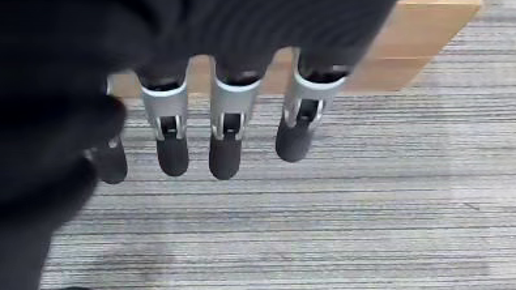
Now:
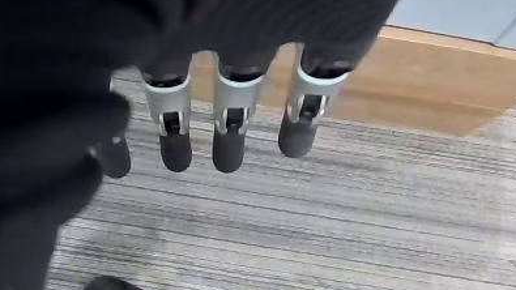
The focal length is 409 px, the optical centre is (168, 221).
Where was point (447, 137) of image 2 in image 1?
[385, 94]
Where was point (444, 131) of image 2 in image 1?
[381, 88]
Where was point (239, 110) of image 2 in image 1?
on the gripper
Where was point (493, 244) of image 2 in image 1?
[446, 190]
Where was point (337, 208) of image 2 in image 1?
[289, 181]
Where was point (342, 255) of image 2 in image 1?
[302, 226]
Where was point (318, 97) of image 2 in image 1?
on the gripper
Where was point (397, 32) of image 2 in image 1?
out of view
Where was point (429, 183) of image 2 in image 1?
[374, 142]
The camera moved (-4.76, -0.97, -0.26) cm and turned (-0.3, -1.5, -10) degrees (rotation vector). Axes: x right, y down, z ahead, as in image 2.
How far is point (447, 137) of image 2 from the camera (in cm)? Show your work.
In image 1: (385, 94)
Lens distortion: small
Corrected for the turn = (385, 94) rotated by (0.3, 1.5, 10) degrees = (419, 131)
Shift in x = 419 - 447 = -28 px
Pixels from centre = 419 - 168 = 251 px
Depth = (focal length × move right - pixels from centre × move ahead) / shift = (409 × (-4.76) - 251 × (-0.26)) / (-28) = (-1946.84 - (-65.26)) / (-28) = -1881.58 / (-28) = 67.2 cm
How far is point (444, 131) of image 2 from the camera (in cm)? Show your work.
In image 1: (381, 88)
Lens distortion: small
Corrected for the turn = (381, 88) rotated by (0.3, 1.5, 10) degrees = (416, 124)
Shift in x = 416 - 444 = -28 px
Pixels from centre = 416 - 168 = 248 px
Depth = (focal length × move right - pixels from centre × move ahead) / shift = (409 × (-4.76) - 248 × (-0.26)) / (-28) = (-1946.84 - (-64.48)) / (-28) = -1882.36 / (-28) = 67.2 cm
